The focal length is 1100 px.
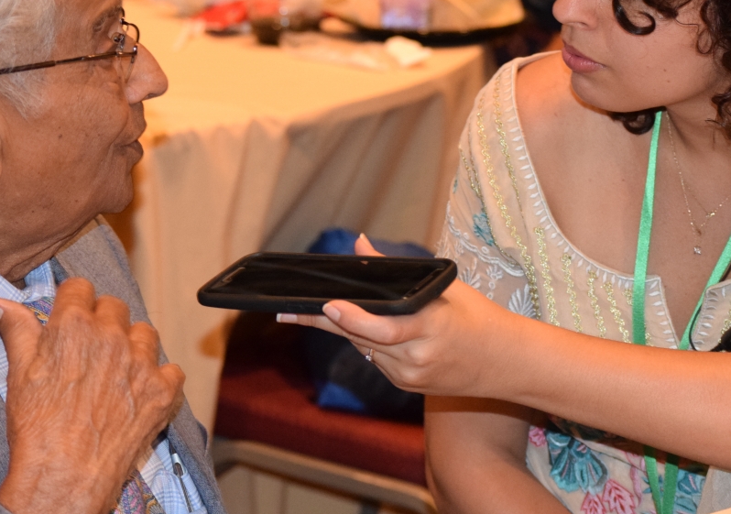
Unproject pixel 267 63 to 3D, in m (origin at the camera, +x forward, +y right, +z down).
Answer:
(2.54, -0.23, -0.45)

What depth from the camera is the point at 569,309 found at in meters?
1.51

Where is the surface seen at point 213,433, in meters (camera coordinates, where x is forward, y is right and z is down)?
(2.08, -0.29, 0.33)

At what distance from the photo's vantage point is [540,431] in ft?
5.23

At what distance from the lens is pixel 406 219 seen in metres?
2.77

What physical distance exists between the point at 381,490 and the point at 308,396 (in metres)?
0.25

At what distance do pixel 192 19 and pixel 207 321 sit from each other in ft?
3.63

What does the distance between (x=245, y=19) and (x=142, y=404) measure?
1.85 metres

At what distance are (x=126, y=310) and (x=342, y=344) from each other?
83cm

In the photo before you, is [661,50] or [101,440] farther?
[661,50]

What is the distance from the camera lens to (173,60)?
2.50m

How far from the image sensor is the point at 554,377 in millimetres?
1180

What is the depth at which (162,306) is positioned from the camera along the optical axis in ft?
6.67

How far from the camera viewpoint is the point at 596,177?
1519 mm

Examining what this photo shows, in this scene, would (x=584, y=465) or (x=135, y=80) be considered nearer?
(x=135, y=80)

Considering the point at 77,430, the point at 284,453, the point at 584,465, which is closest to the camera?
the point at 77,430

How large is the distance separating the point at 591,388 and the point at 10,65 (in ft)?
2.30

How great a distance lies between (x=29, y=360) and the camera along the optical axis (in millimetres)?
1073

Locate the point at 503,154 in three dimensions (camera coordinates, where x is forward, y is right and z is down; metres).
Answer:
(1.51, 0.19, -0.14)

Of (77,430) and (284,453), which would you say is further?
(284,453)

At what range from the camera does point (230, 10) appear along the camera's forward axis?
9.13 ft

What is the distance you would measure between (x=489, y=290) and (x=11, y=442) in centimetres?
75

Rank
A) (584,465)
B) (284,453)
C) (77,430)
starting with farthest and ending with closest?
(284,453), (584,465), (77,430)
